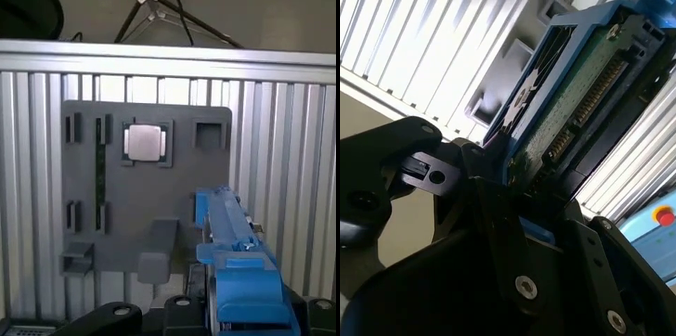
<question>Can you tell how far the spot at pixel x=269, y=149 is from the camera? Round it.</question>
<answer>about 46cm</answer>
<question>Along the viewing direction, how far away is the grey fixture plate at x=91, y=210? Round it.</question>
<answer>about 47cm</answer>
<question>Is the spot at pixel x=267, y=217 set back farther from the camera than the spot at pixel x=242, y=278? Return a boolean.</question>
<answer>true</answer>
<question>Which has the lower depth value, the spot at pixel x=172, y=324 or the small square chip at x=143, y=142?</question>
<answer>the spot at pixel x=172, y=324</answer>
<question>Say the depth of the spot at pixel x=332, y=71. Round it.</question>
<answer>about 44cm</answer>
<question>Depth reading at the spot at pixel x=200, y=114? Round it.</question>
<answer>about 45cm</answer>
